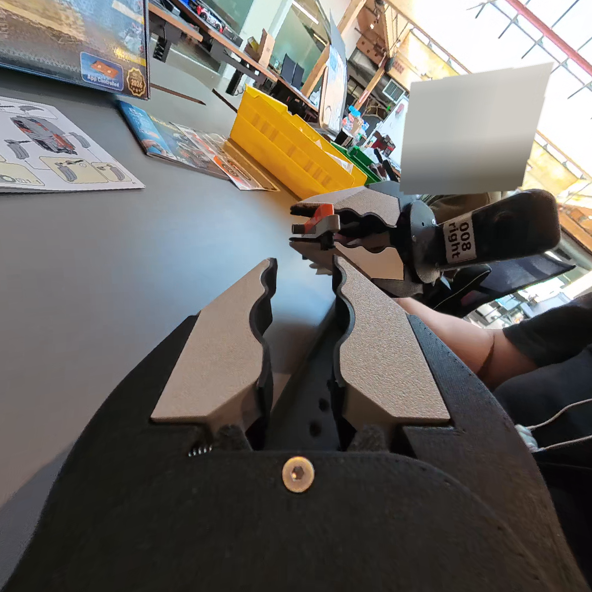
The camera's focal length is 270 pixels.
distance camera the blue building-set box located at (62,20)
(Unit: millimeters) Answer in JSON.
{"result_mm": 264}
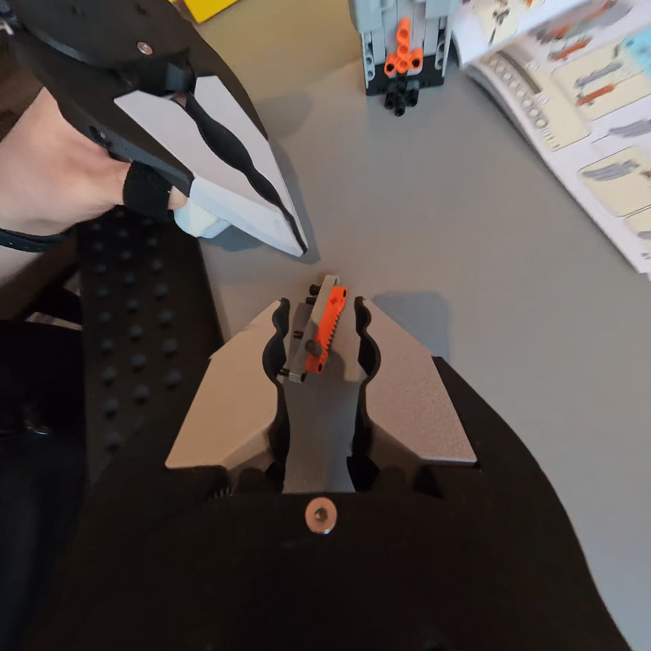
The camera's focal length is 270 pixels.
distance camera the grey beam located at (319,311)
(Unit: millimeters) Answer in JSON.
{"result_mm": 166}
